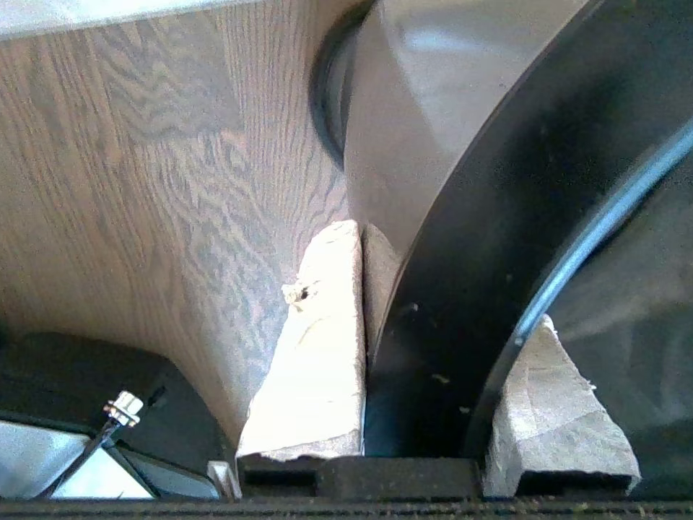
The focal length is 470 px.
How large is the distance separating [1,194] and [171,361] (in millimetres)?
303

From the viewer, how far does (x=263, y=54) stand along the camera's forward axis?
53.9 cm

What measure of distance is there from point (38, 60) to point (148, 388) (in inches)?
14.61

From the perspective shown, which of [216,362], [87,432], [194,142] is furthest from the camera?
[216,362]

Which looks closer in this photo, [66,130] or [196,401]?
[66,130]

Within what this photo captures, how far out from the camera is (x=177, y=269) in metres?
0.637

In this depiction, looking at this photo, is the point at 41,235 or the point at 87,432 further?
the point at 41,235

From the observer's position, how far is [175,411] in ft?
1.872

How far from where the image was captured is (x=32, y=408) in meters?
0.435

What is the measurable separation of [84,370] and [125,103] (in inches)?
11.85

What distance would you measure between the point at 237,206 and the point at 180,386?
0.253 metres

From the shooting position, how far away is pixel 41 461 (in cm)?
44.3

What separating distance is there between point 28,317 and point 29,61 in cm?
32.4

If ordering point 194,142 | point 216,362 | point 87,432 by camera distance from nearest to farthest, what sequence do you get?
point 87,432
point 194,142
point 216,362

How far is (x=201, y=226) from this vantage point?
2.020 ft

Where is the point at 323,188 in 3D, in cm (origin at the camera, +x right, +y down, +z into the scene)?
(-3.0, -9.4, 61.6)

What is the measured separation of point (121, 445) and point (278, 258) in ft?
0.954

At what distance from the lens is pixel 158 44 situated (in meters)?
0.519

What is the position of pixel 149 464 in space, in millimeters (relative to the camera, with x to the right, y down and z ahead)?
(-201, 209, 483)

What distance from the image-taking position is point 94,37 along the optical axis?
50.7cm

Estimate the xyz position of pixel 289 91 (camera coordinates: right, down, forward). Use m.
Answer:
(-0.068, -0.201, 0.563)

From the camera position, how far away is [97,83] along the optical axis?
525 mm

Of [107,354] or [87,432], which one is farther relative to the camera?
[107,354]
